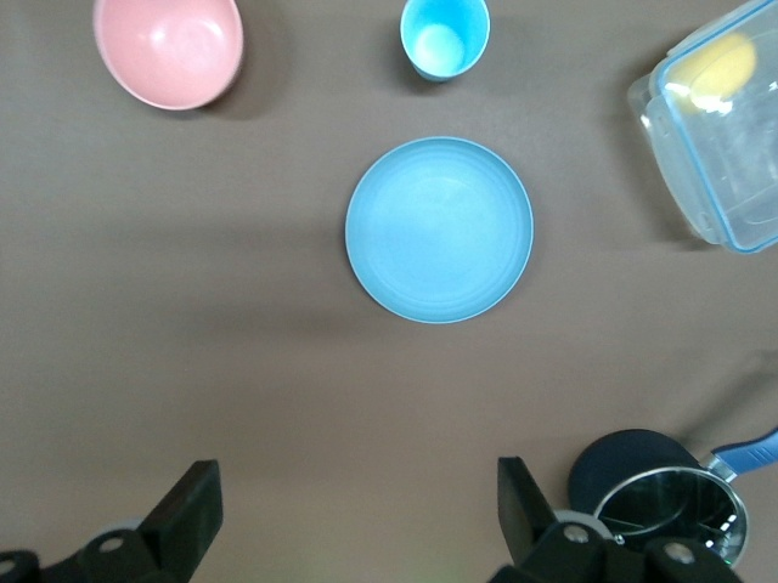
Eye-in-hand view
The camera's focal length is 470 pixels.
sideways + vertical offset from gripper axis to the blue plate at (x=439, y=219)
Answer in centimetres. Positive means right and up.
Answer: 6.6, 9.9
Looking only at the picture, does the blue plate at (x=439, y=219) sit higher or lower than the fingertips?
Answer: higher
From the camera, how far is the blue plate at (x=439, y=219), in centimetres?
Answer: 51.8
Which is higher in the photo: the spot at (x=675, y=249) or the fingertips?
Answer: the spot at (x=675, y=249)
